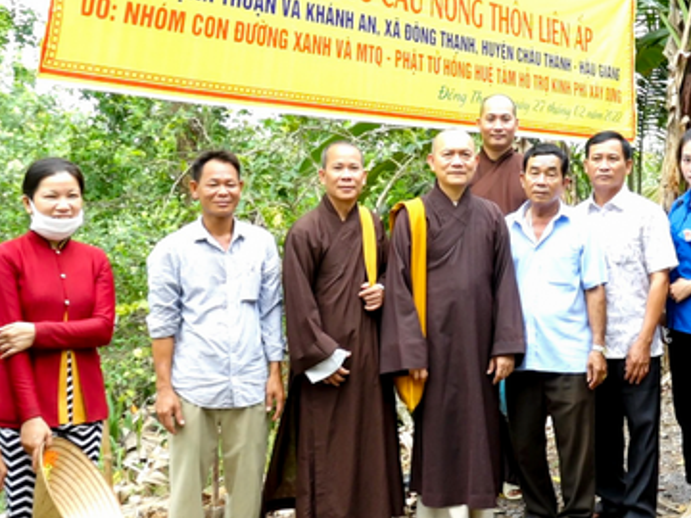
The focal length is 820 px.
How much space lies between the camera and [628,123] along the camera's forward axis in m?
5.08

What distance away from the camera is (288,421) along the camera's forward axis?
11.2ft

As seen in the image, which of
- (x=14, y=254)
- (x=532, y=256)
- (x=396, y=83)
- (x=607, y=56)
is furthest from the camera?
(x=607, y=56)

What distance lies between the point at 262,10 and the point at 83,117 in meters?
3.22

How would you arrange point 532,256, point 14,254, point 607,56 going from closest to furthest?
point 14,254
point 532,256
point 607,56

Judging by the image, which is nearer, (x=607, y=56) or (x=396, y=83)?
(x=396, y=83)

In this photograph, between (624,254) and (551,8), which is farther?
(551,8)

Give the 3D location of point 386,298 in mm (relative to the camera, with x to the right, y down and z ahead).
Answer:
(167, 156, 3278)

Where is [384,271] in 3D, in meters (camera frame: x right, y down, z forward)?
(0.16, 0.05, 3.38)

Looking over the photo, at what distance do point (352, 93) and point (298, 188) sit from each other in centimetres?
116

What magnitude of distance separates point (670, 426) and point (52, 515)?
3.89 m

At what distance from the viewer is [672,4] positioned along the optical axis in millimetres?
4994

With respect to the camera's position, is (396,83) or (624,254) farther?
(396,83)

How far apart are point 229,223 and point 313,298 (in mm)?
440

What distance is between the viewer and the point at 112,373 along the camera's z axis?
18.1 feet

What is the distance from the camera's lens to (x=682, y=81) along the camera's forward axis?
15.6 ft

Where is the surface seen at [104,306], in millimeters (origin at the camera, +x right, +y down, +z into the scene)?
(-826, 160, 2945)

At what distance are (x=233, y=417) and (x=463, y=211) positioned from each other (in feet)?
3.97

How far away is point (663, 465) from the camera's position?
4444 mm

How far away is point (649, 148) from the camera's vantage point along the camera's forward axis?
7.81m

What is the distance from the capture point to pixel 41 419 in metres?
2.77

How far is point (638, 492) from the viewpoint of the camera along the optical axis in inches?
129

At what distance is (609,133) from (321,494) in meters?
1.88
